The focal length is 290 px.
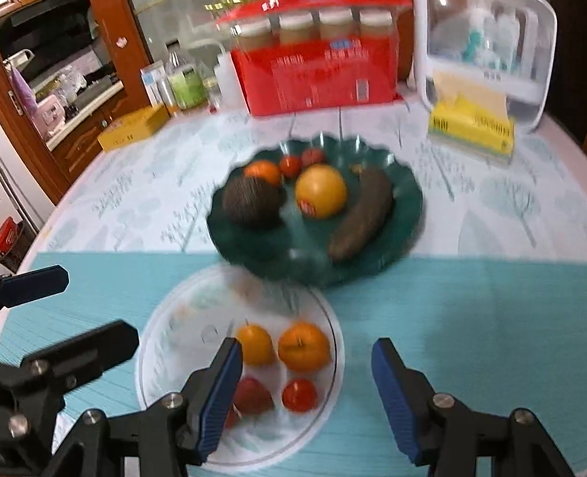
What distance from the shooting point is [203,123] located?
0.579m

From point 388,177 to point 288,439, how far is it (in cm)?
28.0

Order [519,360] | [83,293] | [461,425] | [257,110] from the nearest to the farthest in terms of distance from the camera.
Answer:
[461,425], [519,360], [83,293], [257,110]

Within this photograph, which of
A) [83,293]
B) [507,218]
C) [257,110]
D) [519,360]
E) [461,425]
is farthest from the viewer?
[257,110]

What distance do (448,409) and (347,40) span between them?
0.503m

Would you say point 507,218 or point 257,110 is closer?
point 507,218

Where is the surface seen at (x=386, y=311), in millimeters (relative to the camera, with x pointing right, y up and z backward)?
(82, -63, -240)

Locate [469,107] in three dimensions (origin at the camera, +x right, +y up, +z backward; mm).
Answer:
(255, 202, -340)

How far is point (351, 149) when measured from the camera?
37.7 centimetres

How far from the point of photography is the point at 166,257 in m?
0.332

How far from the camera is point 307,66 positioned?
17.10 inches

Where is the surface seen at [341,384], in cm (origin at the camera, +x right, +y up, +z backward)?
(3.8, -11.4, -20.6)

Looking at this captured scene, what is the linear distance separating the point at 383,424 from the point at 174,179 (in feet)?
1.458

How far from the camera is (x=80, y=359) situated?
0.082 meters

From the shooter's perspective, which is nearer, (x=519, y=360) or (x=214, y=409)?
(x=214, y=409)

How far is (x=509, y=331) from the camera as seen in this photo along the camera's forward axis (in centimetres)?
19.9

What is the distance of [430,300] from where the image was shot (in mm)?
238

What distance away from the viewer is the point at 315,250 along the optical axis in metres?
0.291

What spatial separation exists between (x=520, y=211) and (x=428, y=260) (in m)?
0.164

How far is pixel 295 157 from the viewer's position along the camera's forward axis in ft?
1.202

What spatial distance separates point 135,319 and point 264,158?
0.867ft

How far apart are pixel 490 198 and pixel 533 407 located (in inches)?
10.01

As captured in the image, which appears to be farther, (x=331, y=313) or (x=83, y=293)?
(x=83, y=293)
